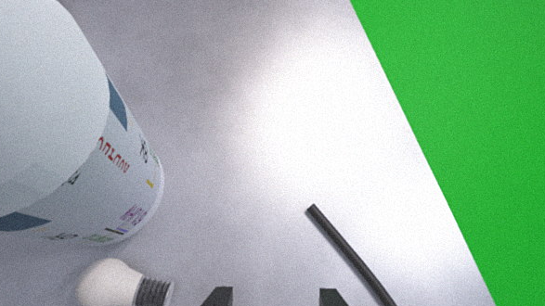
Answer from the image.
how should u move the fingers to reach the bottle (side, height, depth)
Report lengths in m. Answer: Left 0.055 m, up 0.049 m and back 0.003 m.
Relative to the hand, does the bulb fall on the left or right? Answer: Left.
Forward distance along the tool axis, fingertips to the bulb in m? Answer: 0.078 m.
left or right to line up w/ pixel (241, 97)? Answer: Left.
